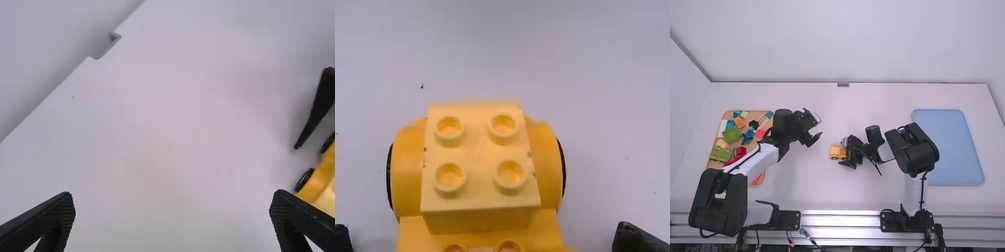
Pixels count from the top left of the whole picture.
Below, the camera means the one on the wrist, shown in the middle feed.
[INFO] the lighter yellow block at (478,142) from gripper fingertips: 1.5 inches
